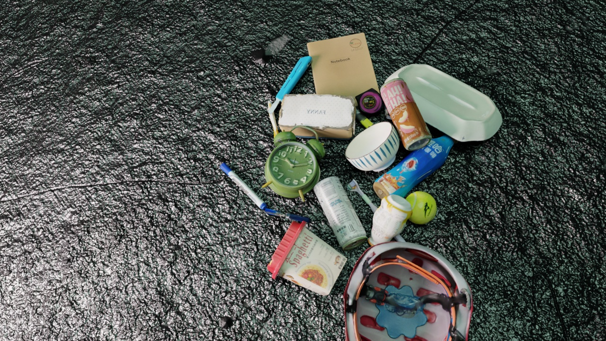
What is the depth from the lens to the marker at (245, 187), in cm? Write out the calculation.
Edge pixels: (221, 163), (264, 208)
True size across the line of sight ≈ 13.7 cm
Size in pixels = sqrt((264 - 221)^2 + (208 - 163)^2) = 62 px
Focal length ≈ 430 px
Depth = focal length * true size / size in pixels = 430 * 13.7 / 62 = 95.0 cm
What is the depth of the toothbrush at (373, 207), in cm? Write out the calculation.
Edge pixels: (350, 182), (404, 241)
True size across the line of sight ≈ 16.5 cm
Size in pixels = sqrt((404 - 350)^2 + (241 - 182)^2) = 80 px
Depth = focal length * true size / size in pixels = 430 * 16.5 / 80 = 88.7 cm
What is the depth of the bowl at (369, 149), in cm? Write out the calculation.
Edge pixels: (346, 148), (399, 147)
True size across the line of sight ≈ 11.1 cm
Size in pixels = sqrt((399 - 346)^2 + (148 - 147)^2) = 53 px
Depth = focal length * true size / size in pixels = 430 * 11.1 / 53 = 90.1 cm
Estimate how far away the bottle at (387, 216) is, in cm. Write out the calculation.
Edge pixels: (400, 196), (372, 245)
True size across the line of sight ≈ 11.0 cm
Size in pixels = sqrt((400 - 372)^2 + (245 - 196)^2) = 56 px
Depth = focal length * true size / size in pixels = 430 * 11.0 / 56 = 84.5 cm
